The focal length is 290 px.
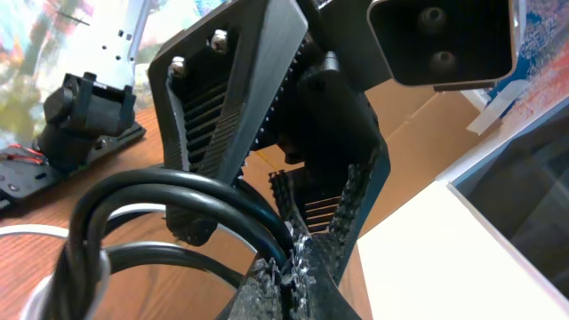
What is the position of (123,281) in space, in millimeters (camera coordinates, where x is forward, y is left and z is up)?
(384, 213, -165)

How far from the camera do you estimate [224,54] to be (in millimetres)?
102

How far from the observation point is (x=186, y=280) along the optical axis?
453 millimetres

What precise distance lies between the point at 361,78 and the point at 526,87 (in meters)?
1.017

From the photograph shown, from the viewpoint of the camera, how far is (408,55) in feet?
0.365

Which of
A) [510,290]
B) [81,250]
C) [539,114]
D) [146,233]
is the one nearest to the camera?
[81,250]

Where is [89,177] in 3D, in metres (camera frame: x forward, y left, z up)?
(0.461, 0.310, -0.031)

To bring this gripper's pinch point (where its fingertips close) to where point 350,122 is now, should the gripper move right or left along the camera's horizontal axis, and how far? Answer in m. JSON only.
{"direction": "right", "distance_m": 0.034}

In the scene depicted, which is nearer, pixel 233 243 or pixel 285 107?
pixel 285 107

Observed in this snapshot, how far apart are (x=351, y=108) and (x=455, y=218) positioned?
82.5 cm

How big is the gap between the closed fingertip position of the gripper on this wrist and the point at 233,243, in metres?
0.524

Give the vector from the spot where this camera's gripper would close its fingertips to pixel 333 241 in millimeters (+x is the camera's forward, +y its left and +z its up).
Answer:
(32, -23, -2)

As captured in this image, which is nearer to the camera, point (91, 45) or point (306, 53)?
point (306, 53)

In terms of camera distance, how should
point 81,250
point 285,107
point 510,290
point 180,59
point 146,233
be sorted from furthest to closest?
point 510,290 → point 146,233 → point 285,107 → point 180,59 → point 81,250

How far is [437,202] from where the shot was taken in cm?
89.3

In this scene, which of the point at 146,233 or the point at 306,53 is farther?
the point at 146,233

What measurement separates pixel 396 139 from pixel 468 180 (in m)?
0.288

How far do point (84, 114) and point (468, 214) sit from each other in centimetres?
87.7

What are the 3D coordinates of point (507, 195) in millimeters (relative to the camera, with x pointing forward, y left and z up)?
(910, -719, -117)

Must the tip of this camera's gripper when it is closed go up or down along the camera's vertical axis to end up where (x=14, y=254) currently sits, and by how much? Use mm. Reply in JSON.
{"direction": "down", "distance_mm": 74}

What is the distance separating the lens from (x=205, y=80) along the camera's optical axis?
109mm

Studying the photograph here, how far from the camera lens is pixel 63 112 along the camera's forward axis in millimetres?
341

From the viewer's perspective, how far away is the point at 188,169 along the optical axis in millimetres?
93

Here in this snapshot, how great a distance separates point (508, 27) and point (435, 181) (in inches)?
38.97

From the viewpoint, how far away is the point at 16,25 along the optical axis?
34.58 inches

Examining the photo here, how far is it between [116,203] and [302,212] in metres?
0.100

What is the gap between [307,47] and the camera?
0.412 ft
